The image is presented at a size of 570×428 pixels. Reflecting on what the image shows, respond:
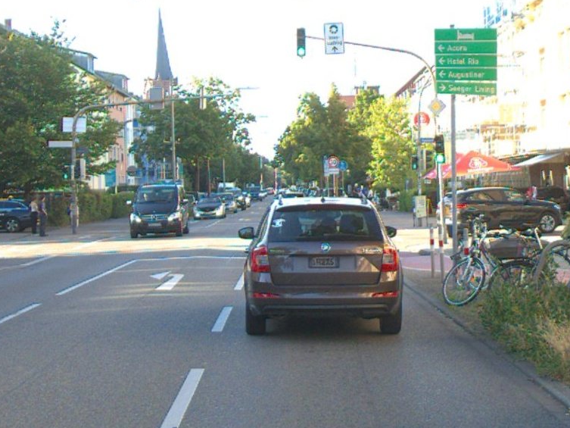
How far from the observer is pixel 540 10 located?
64.4 metres

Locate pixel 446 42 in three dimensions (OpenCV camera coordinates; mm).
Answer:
(2558, -2584, 19176)

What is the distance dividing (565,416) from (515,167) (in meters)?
53.1

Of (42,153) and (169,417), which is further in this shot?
(42,153)

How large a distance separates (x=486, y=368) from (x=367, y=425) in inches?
112

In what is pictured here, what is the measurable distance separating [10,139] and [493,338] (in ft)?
162

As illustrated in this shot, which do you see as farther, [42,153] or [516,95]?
[516,95]

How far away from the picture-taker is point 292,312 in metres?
12.1

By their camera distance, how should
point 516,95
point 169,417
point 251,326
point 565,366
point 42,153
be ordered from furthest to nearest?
point 516,95, point 42,153, point 251,326, point 565,366, point 169,417

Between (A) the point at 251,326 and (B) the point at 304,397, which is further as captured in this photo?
(A) the point at 251,326

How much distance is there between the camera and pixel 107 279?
23072 mm

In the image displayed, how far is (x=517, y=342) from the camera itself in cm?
1168

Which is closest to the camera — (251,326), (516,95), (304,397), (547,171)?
(304,397)

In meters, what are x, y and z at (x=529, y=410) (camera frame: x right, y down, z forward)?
(1.76, 1.34, 8.77)

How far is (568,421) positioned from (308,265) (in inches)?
180

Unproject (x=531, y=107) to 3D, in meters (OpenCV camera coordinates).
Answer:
(14.57, -5.95, 71.52)

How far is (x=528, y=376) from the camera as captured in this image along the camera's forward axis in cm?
1028

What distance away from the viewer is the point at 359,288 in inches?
484

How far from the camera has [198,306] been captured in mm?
16715

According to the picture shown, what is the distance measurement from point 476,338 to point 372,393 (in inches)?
148

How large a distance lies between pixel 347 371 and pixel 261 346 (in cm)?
197

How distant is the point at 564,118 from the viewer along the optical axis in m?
57.2

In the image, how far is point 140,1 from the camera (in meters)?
44.8
